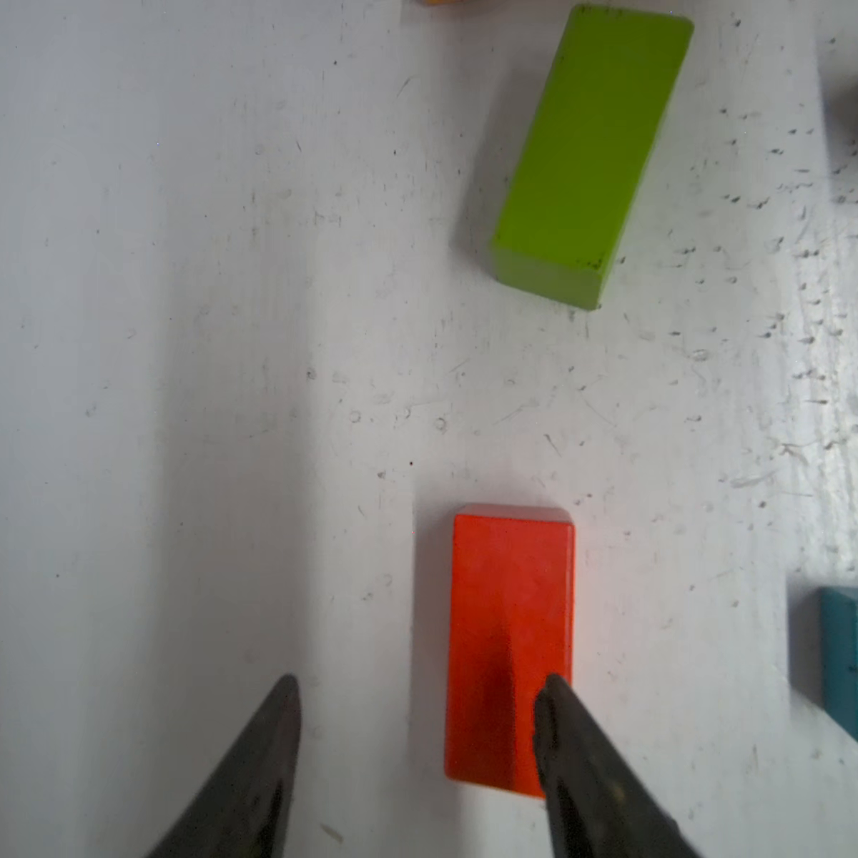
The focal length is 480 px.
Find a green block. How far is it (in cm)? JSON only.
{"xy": [608, 87], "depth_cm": 11.9}
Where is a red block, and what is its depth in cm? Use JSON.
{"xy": [513, 543], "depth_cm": 11.6}
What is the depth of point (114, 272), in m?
0.192
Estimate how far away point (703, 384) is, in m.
0.133
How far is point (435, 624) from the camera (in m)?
0.147
